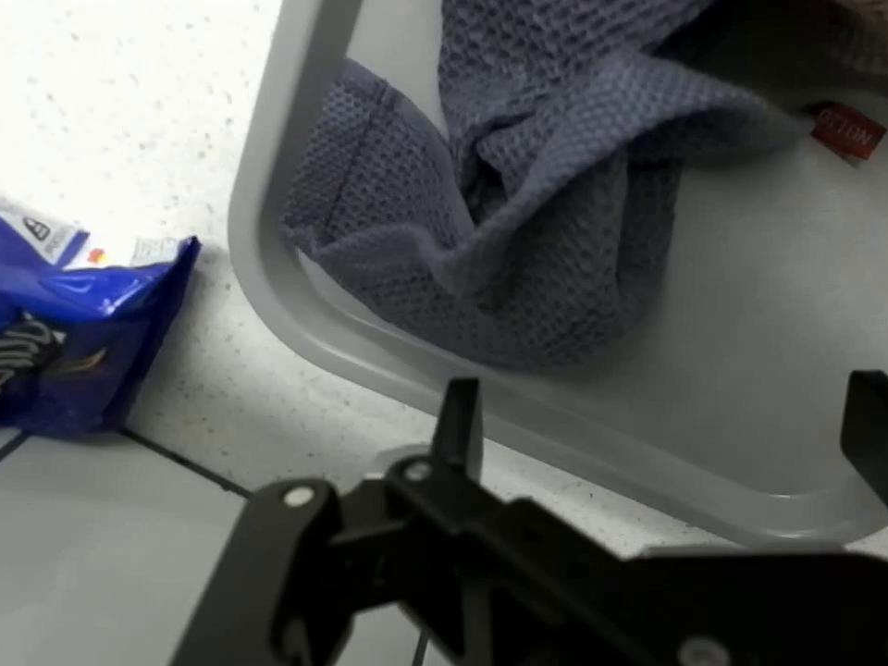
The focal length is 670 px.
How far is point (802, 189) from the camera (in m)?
0.248
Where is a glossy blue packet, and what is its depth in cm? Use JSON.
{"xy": [59, 294], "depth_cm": 23.6}
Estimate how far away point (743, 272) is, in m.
0.264
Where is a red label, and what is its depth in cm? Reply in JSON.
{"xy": [848, 130], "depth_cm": 23.4}
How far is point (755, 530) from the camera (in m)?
0.304
